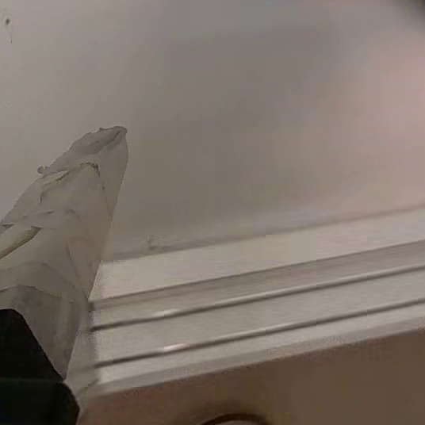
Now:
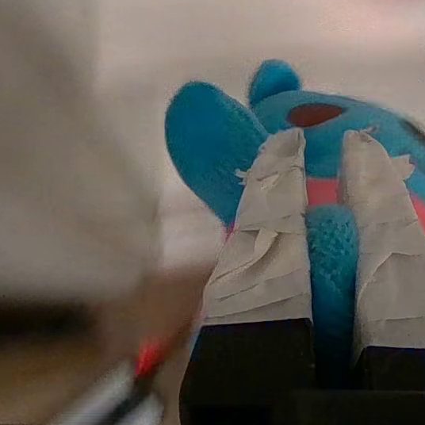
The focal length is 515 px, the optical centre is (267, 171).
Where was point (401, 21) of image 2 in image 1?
out of view
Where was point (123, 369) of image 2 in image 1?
out of view
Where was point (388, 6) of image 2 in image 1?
out of view
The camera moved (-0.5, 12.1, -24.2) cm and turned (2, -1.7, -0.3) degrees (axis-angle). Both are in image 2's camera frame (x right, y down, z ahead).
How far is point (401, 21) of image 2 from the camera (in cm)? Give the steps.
Same point in image 1: out of view, so can't triangulate
Depth by eye ≈ 46.0 cm
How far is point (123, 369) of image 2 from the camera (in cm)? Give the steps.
Same point in image 1: out of view, so can't triangulate
Depth by eye ≈ 83.9 cm
